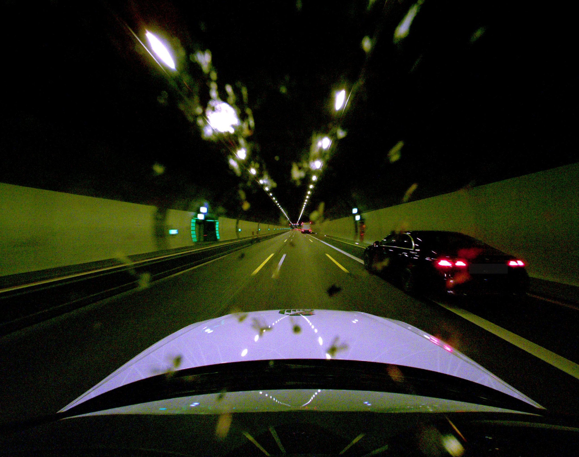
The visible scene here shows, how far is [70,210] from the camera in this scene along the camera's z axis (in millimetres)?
9367

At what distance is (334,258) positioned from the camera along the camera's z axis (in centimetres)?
1087

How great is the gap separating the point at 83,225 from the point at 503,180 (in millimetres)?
16854

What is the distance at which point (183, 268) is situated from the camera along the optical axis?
831cm

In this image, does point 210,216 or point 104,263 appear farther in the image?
point 210,216

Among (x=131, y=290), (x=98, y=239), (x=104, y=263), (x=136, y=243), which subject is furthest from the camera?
(x=136, y=243)

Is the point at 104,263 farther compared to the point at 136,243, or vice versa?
the point at 136,243

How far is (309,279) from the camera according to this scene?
6544 millimetres

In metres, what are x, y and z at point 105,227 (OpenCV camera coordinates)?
(-9.66, 0.01, 11.12)

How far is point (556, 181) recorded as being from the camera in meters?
5.71

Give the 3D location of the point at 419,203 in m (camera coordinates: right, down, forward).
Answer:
(6.98, -1.32, 11.98)

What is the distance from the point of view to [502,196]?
286 inches

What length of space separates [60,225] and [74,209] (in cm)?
86

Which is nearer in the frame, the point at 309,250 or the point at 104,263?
the point at 104,263

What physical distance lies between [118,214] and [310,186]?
2183 centimetres

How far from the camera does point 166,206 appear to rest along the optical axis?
15.9m

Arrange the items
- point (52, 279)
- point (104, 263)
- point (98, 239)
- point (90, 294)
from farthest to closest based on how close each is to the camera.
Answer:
point (98, 239) → point (104, 263) → point (52, 279) → point (90, 294)

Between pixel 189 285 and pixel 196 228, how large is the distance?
63.0 ft

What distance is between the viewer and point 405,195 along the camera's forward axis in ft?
43.0

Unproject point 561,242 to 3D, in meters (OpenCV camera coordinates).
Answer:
(7.06, 0.40, 5.72)

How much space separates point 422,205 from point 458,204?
8.39 ft

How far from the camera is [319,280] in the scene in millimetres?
6404

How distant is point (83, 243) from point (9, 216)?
2.75m
